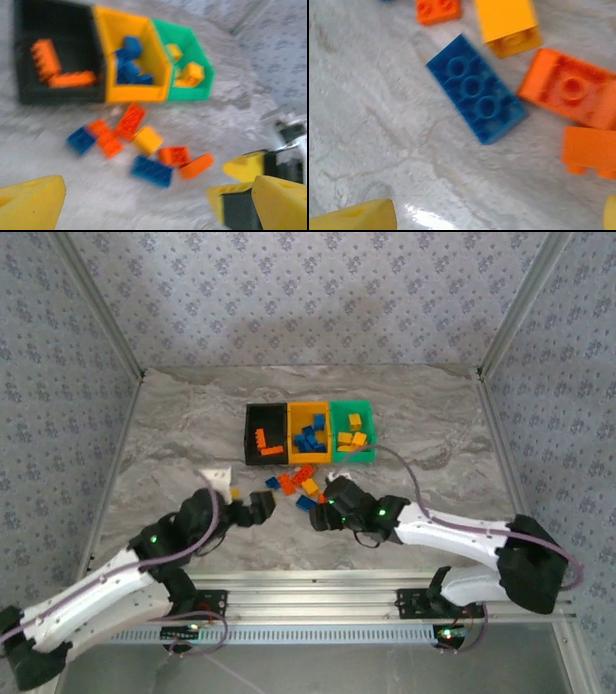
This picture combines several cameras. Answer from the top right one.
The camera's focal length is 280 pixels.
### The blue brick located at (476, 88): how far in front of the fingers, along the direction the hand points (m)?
0.090 m

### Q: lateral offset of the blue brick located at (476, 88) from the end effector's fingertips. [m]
left by 0.013 m

